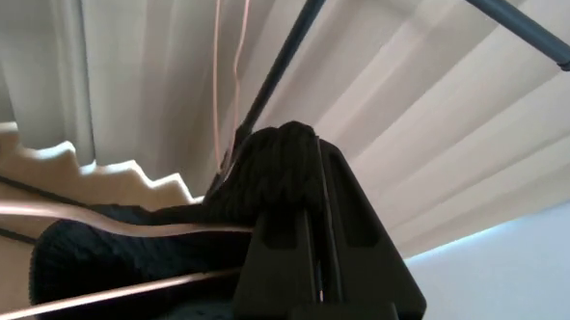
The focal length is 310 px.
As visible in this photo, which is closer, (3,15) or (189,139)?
(3,15)

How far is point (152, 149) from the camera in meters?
1.145

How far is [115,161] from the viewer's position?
1.242 metres

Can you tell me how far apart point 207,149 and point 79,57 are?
45.0 cm

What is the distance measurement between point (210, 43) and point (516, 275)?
1.145m

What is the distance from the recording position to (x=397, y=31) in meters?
0.624

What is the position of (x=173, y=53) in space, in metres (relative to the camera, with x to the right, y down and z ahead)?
(-0.286, -0.273, 0.798)

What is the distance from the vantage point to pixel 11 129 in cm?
112.5

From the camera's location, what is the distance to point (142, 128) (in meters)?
1.059

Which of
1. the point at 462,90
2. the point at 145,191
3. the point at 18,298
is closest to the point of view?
the point at 462,90

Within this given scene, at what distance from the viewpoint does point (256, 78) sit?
2.611 ft

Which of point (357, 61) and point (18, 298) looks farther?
point (18, 298)

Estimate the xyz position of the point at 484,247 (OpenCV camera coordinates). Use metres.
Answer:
(0.723, 0.316, 1.107)

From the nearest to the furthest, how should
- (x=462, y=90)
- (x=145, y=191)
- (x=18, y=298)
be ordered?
(x=462, y=90) < (x=18, y=298) < (x=145, y=191)

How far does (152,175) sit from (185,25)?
0.747m

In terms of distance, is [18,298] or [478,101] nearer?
[478,101]

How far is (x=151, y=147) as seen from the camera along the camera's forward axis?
1.135 meters

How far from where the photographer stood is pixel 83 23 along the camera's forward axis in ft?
2.503

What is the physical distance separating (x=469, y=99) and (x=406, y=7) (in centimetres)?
26.9

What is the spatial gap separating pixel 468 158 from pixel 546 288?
18.09 inches

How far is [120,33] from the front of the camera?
2.541 feet

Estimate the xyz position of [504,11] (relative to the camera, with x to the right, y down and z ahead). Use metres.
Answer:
(0.259, -0.175, 0.362)

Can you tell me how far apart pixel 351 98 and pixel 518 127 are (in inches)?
15.52
